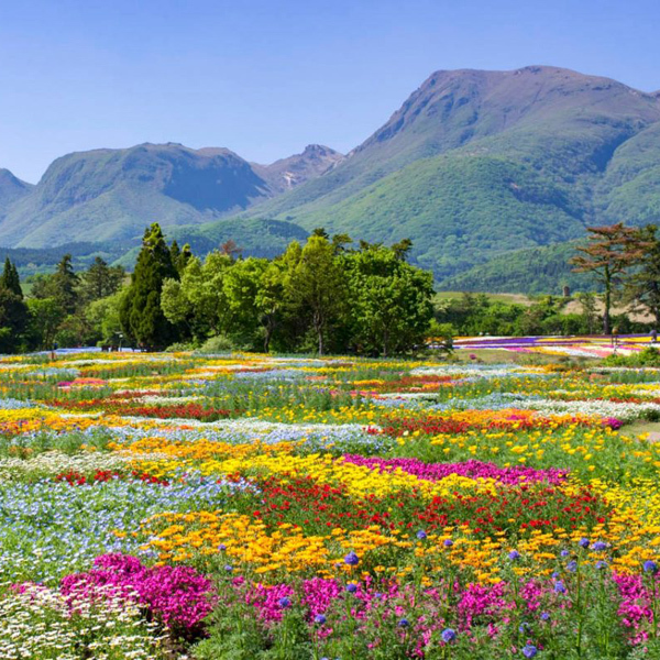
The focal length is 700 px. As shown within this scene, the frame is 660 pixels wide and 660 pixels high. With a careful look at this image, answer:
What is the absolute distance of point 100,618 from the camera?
5887 millimetres

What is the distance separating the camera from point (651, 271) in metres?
76.1

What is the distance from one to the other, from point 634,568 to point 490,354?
4647 cm

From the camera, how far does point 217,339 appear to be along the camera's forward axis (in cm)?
5238

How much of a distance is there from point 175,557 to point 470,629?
326cm

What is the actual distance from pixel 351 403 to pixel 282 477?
9.32 m

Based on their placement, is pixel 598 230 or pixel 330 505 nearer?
pixel 330 505

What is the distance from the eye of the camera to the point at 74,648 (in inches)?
227

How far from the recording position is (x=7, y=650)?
5.45 metres

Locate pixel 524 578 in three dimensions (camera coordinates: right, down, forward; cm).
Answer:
(177, 226, 637)

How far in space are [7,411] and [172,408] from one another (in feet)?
14.7

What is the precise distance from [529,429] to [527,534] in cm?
709

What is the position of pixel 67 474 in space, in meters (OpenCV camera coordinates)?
(-4.41, 2.43, 11.77)

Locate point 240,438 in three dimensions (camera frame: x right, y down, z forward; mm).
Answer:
(-1893, 2288, 14773)

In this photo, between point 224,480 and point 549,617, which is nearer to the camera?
point 549,617

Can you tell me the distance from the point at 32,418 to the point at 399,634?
1535 cm

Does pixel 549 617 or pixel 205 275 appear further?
pixel 205 275

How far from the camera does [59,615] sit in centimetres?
610

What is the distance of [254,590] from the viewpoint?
244 inches

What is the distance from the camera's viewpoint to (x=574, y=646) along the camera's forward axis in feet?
16.3

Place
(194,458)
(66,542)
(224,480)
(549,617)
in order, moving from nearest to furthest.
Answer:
(549,617) → (66,542) → (224,480) → (194,458)

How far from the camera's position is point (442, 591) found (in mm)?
5914

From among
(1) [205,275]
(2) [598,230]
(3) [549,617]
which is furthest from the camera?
(2) [598,230]
